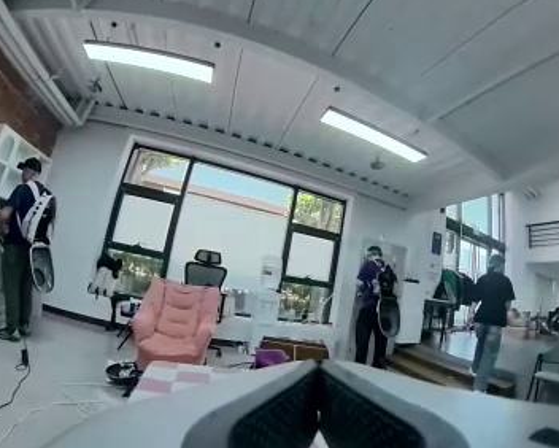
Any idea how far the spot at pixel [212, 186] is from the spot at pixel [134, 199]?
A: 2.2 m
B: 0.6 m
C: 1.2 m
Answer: C: 1.2 m
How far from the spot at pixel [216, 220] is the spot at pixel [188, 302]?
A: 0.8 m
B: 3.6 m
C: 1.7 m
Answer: C: 1.7 m
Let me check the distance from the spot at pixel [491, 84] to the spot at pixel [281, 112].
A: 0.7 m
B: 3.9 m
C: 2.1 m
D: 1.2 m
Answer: C: 2.1 m
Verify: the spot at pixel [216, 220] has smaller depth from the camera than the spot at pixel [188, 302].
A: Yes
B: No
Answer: B: No
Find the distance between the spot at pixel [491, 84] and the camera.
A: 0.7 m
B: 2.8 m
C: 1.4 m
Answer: C: 1.4 m
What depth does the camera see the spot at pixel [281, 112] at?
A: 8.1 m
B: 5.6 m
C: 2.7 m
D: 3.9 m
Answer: C: 2.7 m
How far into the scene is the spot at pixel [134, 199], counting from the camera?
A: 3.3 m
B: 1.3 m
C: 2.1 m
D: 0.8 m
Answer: A: 3.3 m
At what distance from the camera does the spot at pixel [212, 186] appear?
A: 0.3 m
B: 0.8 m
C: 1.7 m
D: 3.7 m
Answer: D: 3.7 m
